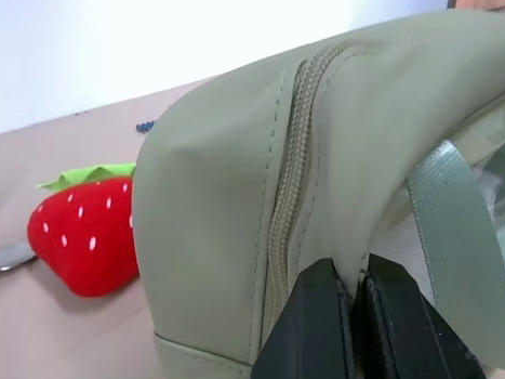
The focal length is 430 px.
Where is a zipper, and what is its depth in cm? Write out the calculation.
Pixel: (295, 160)
Edges: (266, 289), (327, 47)
Span in pixels = √((327 - 266)² + (289 - 47)²) = 250 px
Physical span ≈ 6.3 cm
Depth = focal length · physical span / span in pixels = 430 · 6.3 / 250 = 10.8 cm
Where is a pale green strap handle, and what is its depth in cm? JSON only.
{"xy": [497, 312], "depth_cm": 11.5}
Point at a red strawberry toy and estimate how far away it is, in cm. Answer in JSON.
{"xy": [79, 230], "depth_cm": 25.3}
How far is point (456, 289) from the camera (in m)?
0.108
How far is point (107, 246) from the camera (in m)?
0.255
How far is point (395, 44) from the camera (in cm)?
10.9
